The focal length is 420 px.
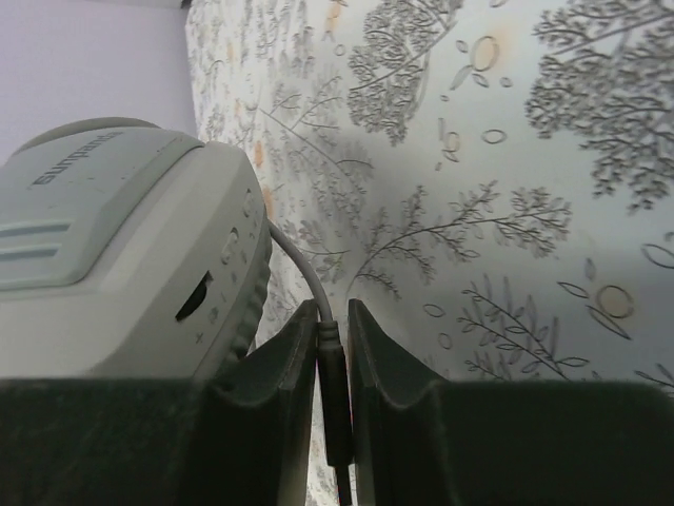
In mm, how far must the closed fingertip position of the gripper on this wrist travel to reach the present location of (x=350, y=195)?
65

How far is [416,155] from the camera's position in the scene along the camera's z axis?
0.145 metres

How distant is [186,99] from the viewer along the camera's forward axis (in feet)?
1.892

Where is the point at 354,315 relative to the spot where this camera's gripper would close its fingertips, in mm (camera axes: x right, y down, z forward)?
(6, -2, -25)

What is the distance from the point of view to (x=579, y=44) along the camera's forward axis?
8.9 cm

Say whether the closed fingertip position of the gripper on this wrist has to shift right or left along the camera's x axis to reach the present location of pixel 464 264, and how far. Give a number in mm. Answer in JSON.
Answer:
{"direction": "right", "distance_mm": 42}

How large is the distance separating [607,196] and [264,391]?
0.267 feet

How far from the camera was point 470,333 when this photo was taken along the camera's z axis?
13.3 centimetres

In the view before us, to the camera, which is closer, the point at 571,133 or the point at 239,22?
the point at 571,133

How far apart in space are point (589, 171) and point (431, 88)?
0.199 ft

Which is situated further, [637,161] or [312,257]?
[312,257]

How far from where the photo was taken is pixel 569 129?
0.094 metres

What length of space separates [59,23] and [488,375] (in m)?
0.637

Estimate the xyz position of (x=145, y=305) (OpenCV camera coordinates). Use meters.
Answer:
(-0.040, 0.010, 0.086)

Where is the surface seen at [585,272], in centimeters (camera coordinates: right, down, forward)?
(5.8, 0.3, 9.5)

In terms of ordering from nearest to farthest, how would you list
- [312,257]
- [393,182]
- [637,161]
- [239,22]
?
[637,161] < [393,182] < [312,257] < [239,22]

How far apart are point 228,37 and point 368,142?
0.809 ft

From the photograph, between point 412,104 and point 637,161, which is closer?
point 637,161

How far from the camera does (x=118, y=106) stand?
544mm

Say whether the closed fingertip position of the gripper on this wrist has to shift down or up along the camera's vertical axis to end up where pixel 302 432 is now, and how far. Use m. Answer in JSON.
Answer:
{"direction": "down", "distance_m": 0.017}

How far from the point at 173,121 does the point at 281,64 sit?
38.8 centimetres

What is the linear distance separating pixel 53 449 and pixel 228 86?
1.268 feet

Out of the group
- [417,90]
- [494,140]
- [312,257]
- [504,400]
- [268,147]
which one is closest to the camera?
[504,400]

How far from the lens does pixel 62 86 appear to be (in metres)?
0.516

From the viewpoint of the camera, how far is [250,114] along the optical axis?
318 millimetres

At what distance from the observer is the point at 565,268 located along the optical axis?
3.93 inches

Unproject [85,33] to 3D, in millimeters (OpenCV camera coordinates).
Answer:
(-320, -286, 521)
